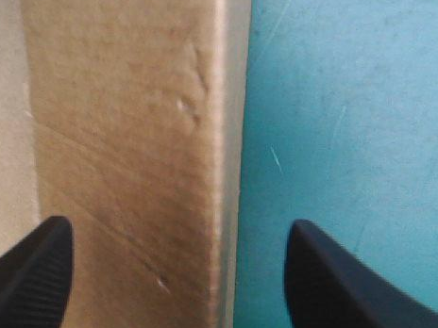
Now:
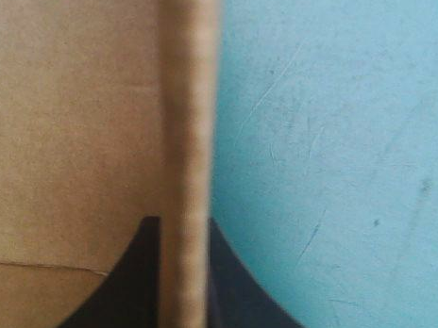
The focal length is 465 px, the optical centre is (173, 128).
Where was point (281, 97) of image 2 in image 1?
[275, 71]
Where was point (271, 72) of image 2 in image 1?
[254, 35]
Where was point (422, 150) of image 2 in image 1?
out of view
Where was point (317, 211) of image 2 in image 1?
[351, 229]
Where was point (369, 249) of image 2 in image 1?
[435, 273]
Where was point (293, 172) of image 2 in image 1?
[308, 179]
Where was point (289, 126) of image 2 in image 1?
[293, 113]
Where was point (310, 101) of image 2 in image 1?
[319, 70]
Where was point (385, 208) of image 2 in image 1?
out of view
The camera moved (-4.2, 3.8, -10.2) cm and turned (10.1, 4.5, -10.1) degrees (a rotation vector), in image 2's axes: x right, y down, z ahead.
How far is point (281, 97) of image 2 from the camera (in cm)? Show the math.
Match in image 1: (275, 71)
Lens distortion: small
Corrected for the turn = (275, 71) rotated by (-10.1, -4.5, 10.1) degrees = (238, 168)
Parallax in y = 168 - 97 = 71 px
Pixels from centre = 168 - 128 = 40 px
Depth = (focal length * move down - pixels from centre * move ahead) / parallax = (465 * 3.8 - 40 * (-10.2)) / 71 = (1767 - (-408)) / 71 = 2175 / 71 = 30.6 cm
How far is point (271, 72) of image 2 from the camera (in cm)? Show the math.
Match in image 1: (254, 35)
Lens distortion: small
Corrected for the turn = (254, 35) rotated by (-10.1, -4.5, 10.1) degrees = (223, 130)
Parallax in y = 130 - 72 = 58 px
Pixels from centre = 130 - 128 = 2 px
Depth = (focal length * move down - pixels from centre * move ahead) / parallax = (465 * 3.8 - 2 * (-10.2)) / 58 = (1767 - (-20.4)) / 58 = 1787.4 / 58 = 30.8 cm
